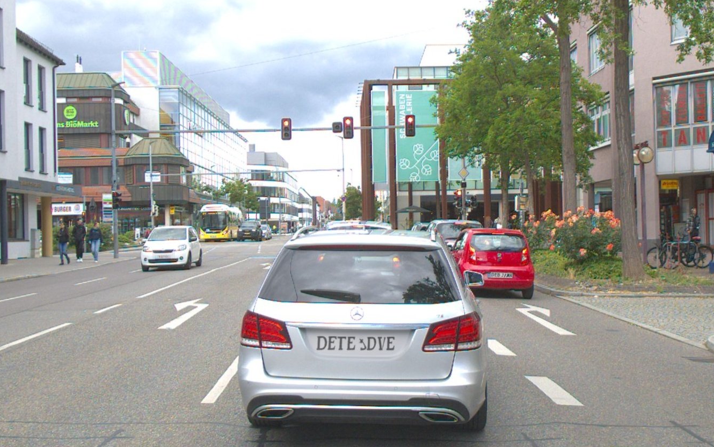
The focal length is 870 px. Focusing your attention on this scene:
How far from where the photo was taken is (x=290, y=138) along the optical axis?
140ft

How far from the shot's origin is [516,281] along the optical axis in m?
18.5

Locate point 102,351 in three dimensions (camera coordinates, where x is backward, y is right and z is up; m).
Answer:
(-10.45, -3.05, -1.46)

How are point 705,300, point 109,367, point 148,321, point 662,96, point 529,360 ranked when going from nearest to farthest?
point 109,367
point 529,360
point 148,321
point 705,300
point 662,96

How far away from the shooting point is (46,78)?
47.4 metres

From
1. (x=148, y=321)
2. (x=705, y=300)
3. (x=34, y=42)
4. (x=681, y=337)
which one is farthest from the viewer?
(x=34, y=42)

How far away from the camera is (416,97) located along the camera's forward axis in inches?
2883

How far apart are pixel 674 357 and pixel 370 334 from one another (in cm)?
596

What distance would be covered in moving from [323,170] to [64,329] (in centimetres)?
6113

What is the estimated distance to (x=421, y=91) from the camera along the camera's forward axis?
73.2 metres

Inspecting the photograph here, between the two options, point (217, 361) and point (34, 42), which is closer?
point (217, 361)

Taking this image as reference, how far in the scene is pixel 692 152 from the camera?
119ft

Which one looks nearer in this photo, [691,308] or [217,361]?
[217,361]

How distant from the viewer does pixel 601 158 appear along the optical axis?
42.7 metres

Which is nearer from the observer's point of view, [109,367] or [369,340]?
[369,340]

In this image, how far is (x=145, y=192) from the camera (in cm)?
8017

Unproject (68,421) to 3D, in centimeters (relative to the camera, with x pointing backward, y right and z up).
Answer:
(-676, -224, -146)

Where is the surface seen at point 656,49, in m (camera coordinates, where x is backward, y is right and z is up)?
(-37.32, 12.94, 7.17)

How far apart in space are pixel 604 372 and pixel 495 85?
25.5 metres

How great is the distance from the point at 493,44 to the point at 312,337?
2671 cm

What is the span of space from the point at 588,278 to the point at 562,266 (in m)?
2.09

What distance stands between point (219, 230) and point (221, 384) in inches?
2830

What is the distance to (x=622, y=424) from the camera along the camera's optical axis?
6.63m
